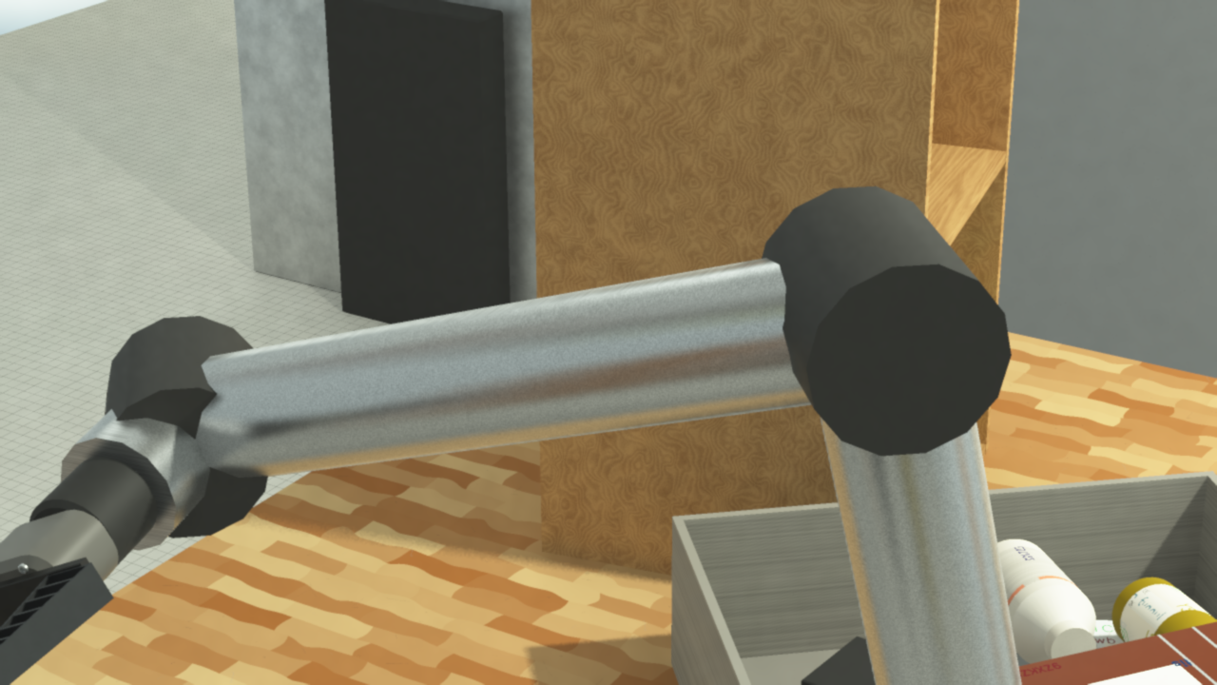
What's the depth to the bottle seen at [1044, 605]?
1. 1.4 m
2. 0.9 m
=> 1
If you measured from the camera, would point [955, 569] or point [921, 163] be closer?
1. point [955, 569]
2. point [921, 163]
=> 1
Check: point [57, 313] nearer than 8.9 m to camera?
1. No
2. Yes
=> 2
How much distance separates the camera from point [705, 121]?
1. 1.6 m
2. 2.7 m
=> 1
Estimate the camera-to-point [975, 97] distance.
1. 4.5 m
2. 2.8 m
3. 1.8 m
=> 3
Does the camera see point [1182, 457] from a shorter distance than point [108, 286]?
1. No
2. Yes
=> 2
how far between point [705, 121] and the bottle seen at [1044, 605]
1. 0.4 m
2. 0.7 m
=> 1
